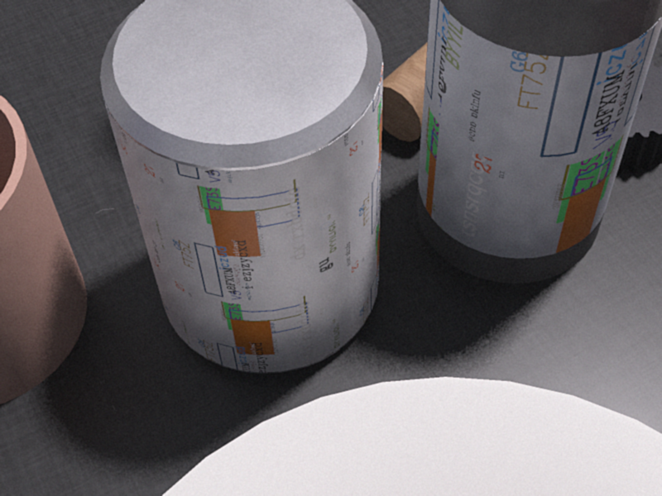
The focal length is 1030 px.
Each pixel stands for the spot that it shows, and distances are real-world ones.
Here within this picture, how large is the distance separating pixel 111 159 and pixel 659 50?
0.22m

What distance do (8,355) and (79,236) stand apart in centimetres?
6.7

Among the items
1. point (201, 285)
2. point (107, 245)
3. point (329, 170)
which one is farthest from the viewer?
point (107, 245)

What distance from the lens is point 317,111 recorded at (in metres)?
0.25

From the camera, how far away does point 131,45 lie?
0.27 m

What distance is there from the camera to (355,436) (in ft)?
1.00

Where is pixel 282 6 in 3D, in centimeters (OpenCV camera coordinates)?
(-1.3, -6.5, 27.7)

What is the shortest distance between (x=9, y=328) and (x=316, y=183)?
11.1 cm

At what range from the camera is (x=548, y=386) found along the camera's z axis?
1.085 feet

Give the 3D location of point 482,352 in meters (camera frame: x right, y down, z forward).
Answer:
(0.050, 0.034, 0.339)

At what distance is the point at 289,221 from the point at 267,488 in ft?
0.27

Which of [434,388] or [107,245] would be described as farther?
[107,245]

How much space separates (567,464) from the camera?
0.30 m

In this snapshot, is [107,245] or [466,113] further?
[107,245]

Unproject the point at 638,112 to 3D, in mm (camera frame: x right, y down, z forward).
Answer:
(111, -49, 372)

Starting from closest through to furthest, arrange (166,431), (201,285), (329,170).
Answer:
(329,170), (201,285), (166,431)

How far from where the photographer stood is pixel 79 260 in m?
0.36

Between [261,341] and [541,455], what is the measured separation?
0.09 m

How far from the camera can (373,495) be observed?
0.30 m

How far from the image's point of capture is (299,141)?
0.25 metres

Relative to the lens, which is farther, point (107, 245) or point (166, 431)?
point (107, 245)

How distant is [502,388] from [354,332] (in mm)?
54

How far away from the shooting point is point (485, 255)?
1.130ft
